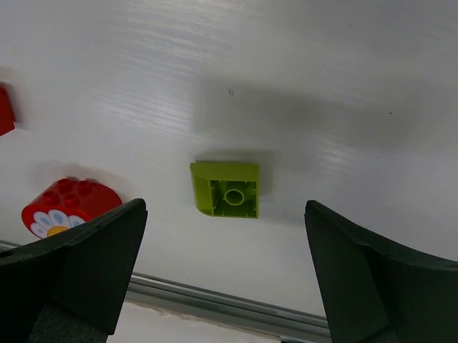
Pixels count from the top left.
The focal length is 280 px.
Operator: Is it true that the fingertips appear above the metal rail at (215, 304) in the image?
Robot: yes
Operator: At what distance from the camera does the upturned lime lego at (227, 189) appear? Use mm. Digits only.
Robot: 180
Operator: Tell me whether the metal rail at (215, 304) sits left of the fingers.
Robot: yes
